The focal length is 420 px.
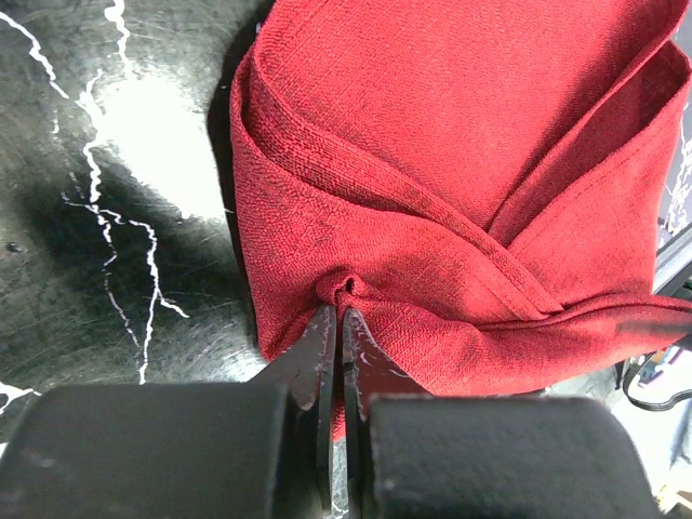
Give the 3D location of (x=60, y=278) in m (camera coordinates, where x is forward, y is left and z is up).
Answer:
(0.108, 0.074, -0.004)

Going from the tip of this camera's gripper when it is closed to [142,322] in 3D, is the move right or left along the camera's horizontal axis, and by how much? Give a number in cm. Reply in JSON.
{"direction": "left", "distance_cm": 5.9}

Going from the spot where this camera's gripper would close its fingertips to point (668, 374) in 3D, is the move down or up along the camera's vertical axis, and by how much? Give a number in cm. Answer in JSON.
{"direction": "down", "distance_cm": 11.4}

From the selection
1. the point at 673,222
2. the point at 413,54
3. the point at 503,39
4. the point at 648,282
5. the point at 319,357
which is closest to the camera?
the point at 319,357

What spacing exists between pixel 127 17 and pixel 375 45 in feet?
0.244

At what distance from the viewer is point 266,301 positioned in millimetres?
139

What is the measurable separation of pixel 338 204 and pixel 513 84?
4.10 inches

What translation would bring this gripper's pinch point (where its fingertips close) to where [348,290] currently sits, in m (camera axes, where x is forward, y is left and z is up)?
(0.002, -0.002, 0.010)

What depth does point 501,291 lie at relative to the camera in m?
0.193

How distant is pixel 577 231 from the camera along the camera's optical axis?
0.220 m

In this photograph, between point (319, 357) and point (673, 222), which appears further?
point (673, 222)

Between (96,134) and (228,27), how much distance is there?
4.4 centimetres

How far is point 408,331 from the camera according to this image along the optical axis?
15.7 cm

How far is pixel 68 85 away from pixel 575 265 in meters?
0.229

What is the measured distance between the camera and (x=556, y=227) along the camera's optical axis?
21.3 centimetres

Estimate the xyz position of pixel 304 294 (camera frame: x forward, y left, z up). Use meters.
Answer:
(0.145, 0.015, -0.011)

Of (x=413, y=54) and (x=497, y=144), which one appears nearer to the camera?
(x=413, y=54)

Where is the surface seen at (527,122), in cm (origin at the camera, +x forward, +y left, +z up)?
(19.3, -8.3, 6.5)

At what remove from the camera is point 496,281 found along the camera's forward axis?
190mm

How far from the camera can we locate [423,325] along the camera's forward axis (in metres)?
0.161

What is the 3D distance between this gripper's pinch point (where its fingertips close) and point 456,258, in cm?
5.8

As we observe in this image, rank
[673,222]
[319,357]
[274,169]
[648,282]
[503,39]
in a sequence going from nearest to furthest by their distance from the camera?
[319,357]
[274,169]
[503,39]
[648,282]
[673,222]

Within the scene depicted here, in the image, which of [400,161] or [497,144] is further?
[497,144]

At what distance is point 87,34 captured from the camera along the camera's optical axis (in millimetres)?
95

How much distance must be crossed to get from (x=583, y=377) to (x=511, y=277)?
0.207 meters

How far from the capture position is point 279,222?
5.16 inches
